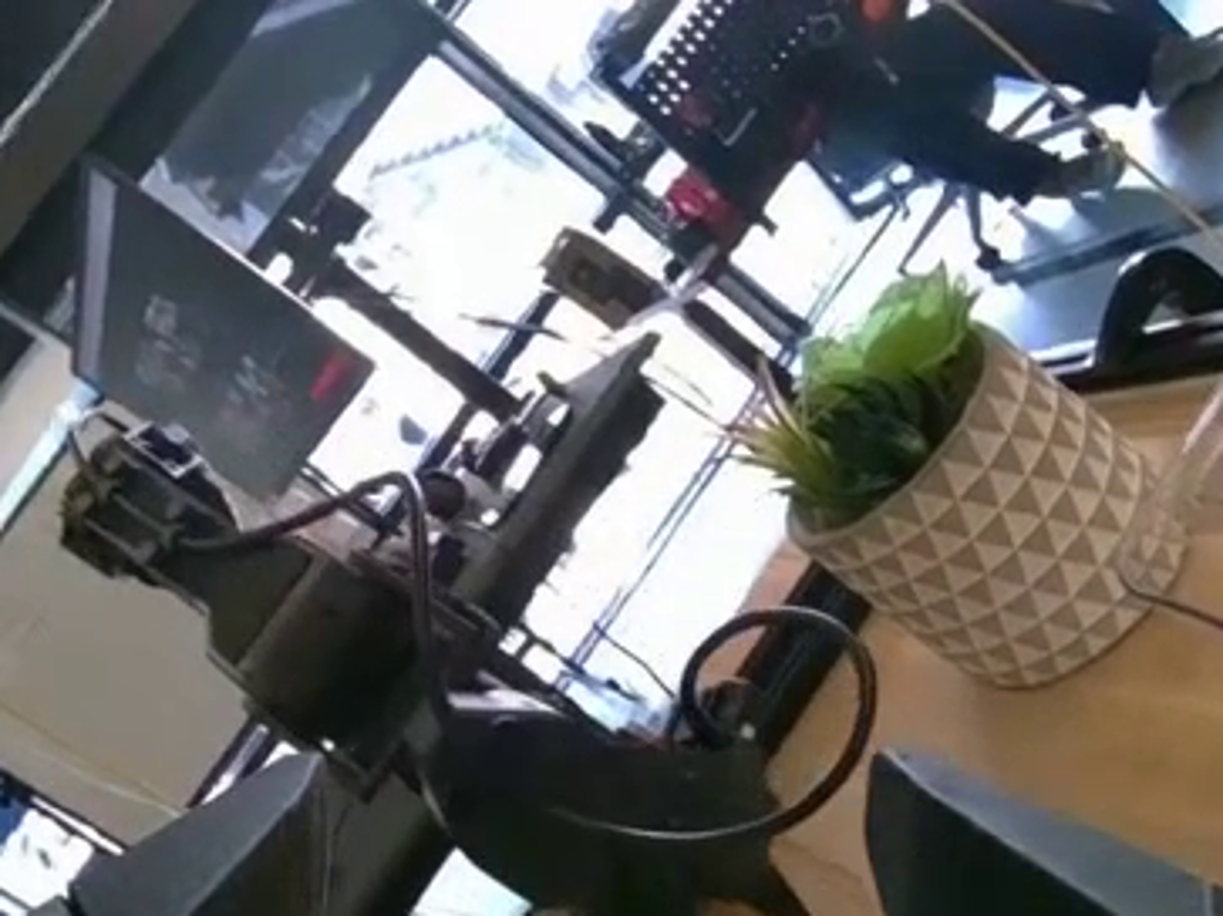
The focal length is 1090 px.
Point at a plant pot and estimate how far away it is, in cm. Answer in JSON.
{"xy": [982, 557], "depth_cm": 46.5}
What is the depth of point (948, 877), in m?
0.089
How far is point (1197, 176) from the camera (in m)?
2.467
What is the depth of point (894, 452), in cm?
46.6
